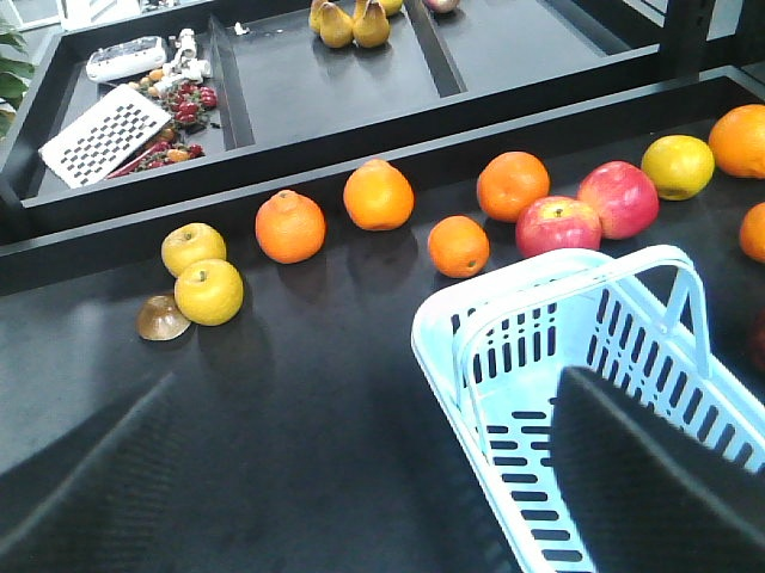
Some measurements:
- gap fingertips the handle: 33cm
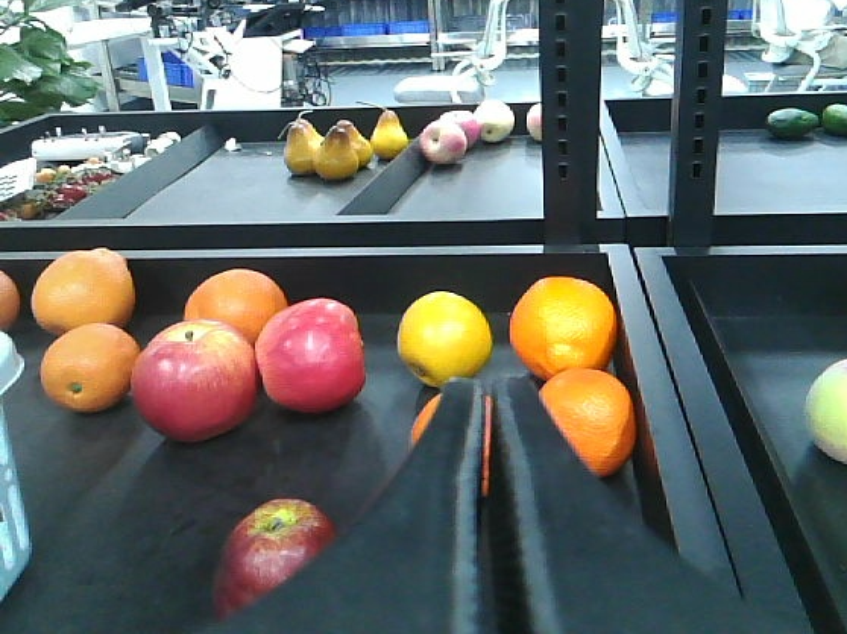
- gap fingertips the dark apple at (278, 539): 32cm
